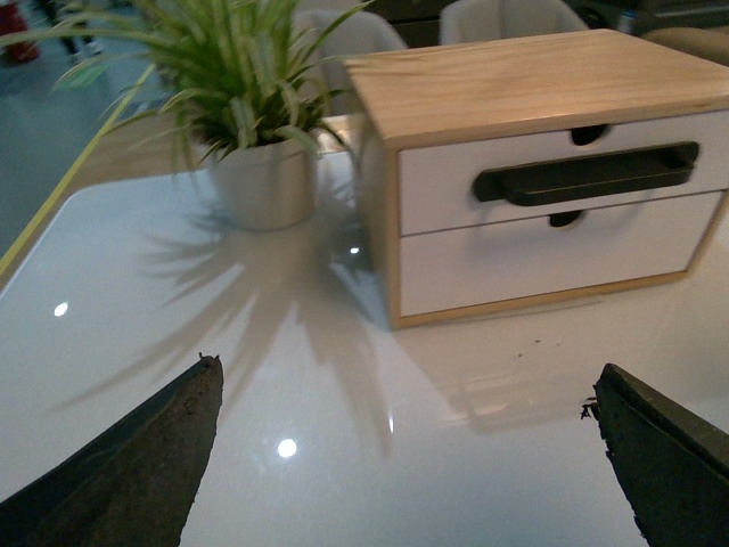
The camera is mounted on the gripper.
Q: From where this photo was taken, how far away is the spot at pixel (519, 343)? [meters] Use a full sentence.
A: From the viewpoint of this photo, the spot at pixel (519, 343) is 0.455 m away.
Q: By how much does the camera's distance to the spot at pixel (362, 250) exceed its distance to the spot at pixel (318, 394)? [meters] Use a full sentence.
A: Depth-wise, the spot at pixel (362, 250) exceeds the spot at pixel (318, 394) by 0.177 m.
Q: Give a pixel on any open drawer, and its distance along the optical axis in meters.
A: I can't tell, because I don't see any open drawer.
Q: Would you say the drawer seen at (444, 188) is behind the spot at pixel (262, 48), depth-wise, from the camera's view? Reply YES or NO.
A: NO
